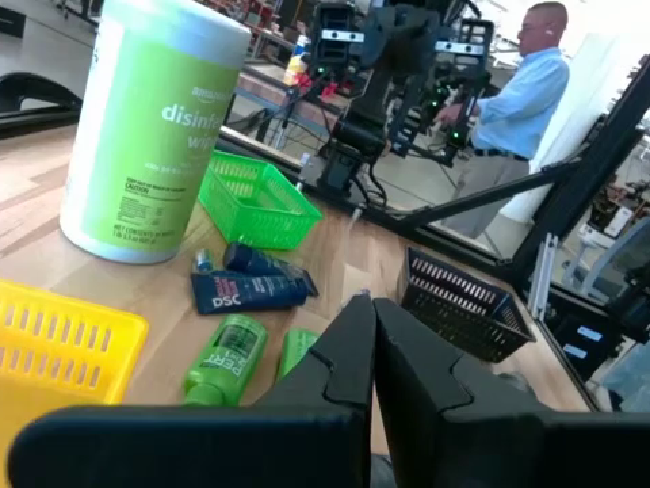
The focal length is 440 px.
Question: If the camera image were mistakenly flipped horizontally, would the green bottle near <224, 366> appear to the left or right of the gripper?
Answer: Right

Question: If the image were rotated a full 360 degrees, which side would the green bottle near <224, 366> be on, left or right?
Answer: Left

